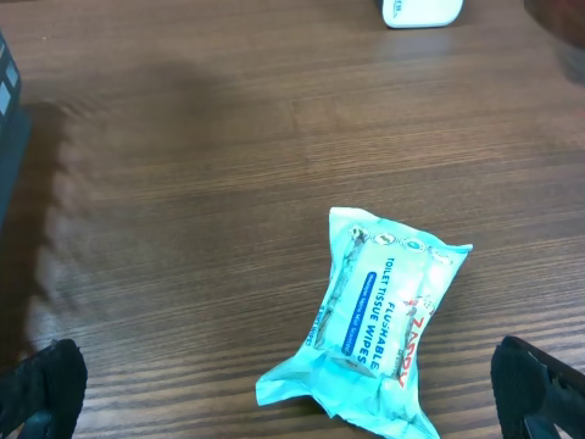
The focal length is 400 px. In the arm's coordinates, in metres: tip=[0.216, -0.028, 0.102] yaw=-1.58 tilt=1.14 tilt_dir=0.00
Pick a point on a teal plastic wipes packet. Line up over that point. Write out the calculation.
Teal plastic wipes packet: pixel (351, 367)
Going straight down, the gripper lands: below the image
Error right in the image ≈ 0.026 m
Error up in the image ≈ 0.025 m
Image right, in the arm's axes = (cos(yaw), sin(yaw)) = (cos(-1.58), sin(-1.58)) = (-0.009, -1.000)
Image up, in the arm's axes = (-sin(yaw), cos(yaw)) = (1.000, -0.009)
Move = error right × image right + error up × image up = 0.026 × (-0.009, -1.000) + 0.025 × (1.000, -0.009) = (0.025, -0.026) m
Target = tip + move = (0.216, -0.028) + (0.025, -0.026) = (0.241, -0.054) m
Distance to move = √(0.025² + (-0.026)²) = 0.036 m
Lined up before moving (within 0.02 m)? 0.036 ≥ 0.02, so no
